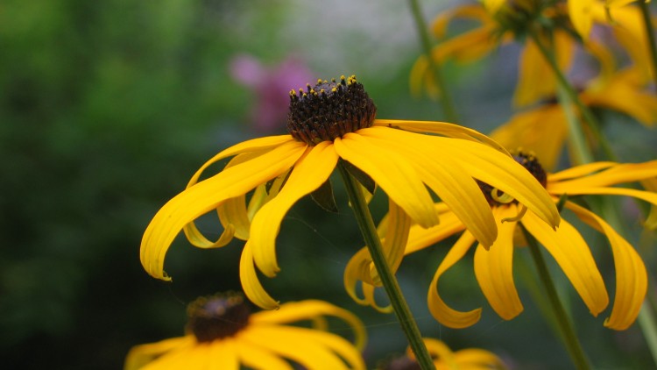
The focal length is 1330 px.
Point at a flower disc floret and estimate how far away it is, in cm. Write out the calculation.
Location: (329, 110)
Edges: (287, 121), (371, 100)
Span in the image = sqrt((371 - 287)**2 + (121 - 100)**2) = 87 px
Physical span ~ 1.7 cm
Depth = focal length * physical span / span in the image = 1330 * 1.7 / 87 = 26.0 cm
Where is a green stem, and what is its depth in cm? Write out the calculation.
Location: (574, 97)
Edges: (530, 30), (615, 160)
Span in the image = sqrt((615 - 530)**2 + (160 - 30)**2) = 155 px
Physical span ~ 3.8 cm
Depth = focal length * physical span / span in the image = 1330 * 3.8 / 155 = 32.6 cm
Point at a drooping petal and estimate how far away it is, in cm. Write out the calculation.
Location: (210, 201)
Edges: (140, 250), (294, 141)
Span in the image = sqrt((294 - 140)**2 + (250 - 141)**2) = 189 px
Physical span ~ 3.4 cm
Depth = focal length * physical span / span in the image = 1330 * 3.4 / 189 = 23.9 cm
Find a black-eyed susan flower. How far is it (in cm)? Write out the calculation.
Location: (313, 164)
Edges: (151, 220), (509, 157)
Span in the image = sqrt((509 - 151)**2 + (220 - 157)**2) = 364 px
Physical span ~ 6.4 cm
Depth = focal length * physical span / span in the image = 1330 * 6.4 / 364 = 23.4 cm
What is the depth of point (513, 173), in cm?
22.6
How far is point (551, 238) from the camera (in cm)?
25.2
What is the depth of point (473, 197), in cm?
21.9
